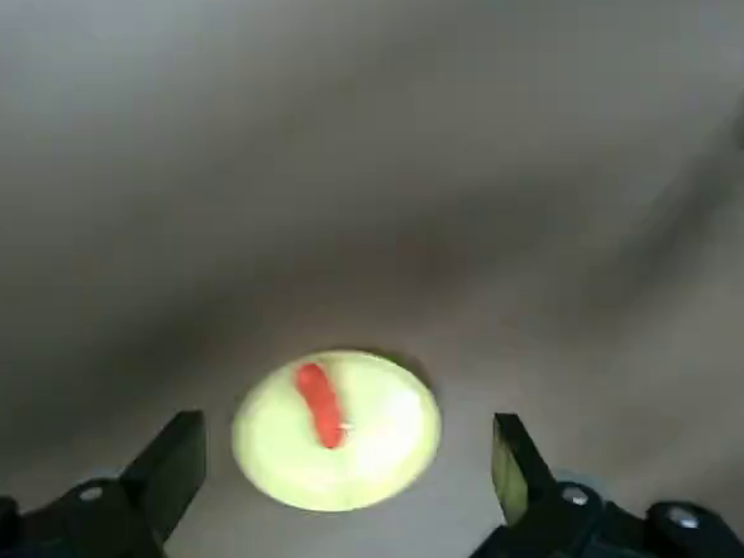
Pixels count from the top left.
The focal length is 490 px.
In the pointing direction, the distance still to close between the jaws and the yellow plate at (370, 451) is 300 millimetres.
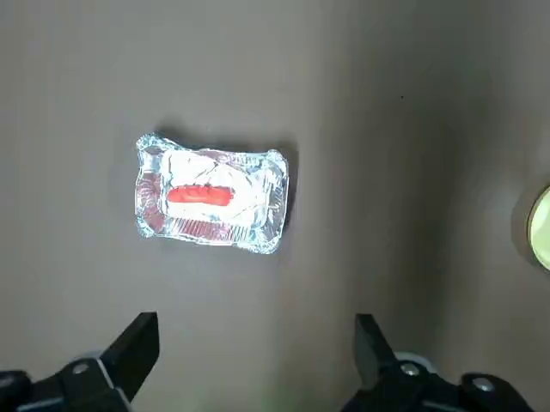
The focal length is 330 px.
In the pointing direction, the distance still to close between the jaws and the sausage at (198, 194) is 365 millimetres.
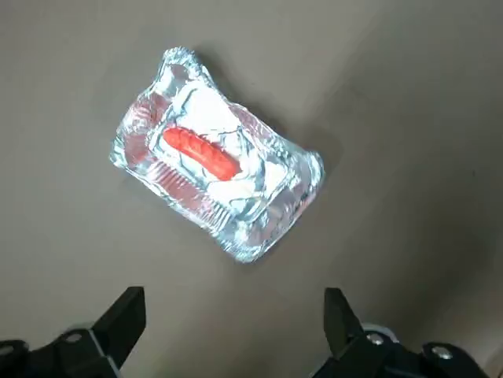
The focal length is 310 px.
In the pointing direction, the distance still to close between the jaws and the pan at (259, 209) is 237 millimetres.
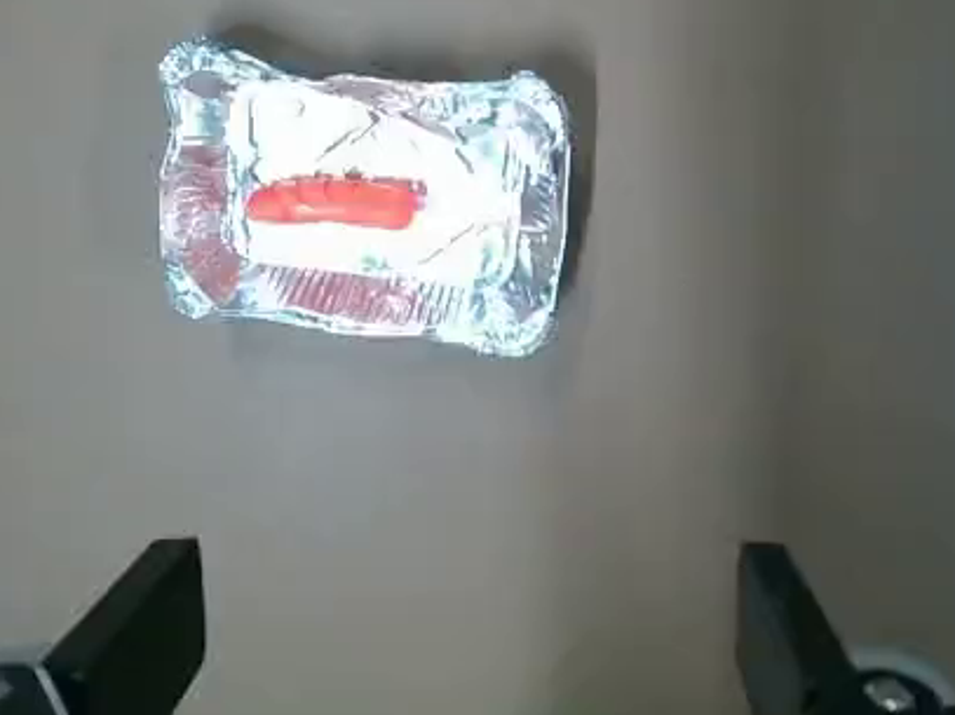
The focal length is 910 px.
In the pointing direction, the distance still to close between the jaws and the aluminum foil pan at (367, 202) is 374 millimetres.
